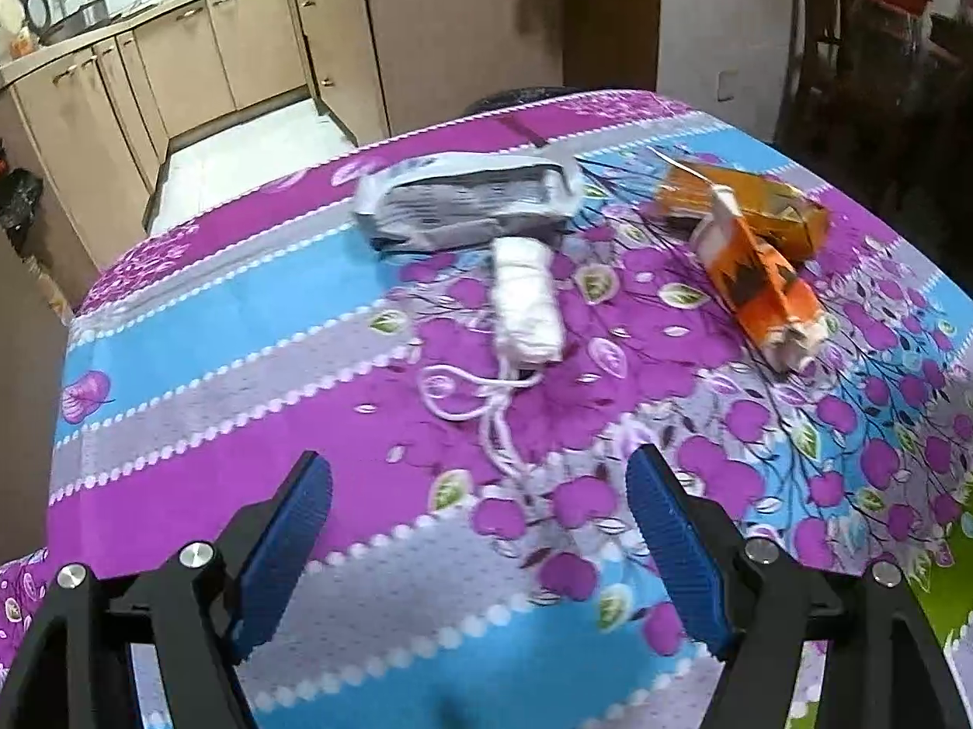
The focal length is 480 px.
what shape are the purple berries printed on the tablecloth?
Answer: roundish
Depth to the orange carton located at (761, 281), please. Roughly is fine. Answer in a sentence.
Answer: The camera depth at the orange carton located at (761, 281) is 189 millimeters.
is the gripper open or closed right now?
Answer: open
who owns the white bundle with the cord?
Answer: Can't tell who owns it from a photo.
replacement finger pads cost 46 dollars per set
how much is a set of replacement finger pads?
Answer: 46 dollars
